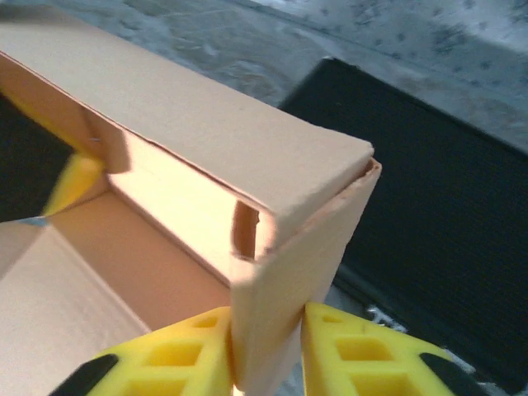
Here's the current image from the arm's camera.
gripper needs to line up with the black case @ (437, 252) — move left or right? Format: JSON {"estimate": "right"}
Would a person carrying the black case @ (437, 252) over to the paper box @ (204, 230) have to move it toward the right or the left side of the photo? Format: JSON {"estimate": "left"}
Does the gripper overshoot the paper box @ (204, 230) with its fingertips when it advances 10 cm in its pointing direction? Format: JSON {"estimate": true}
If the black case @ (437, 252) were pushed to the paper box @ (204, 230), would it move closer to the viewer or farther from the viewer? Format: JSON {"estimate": "closer"}
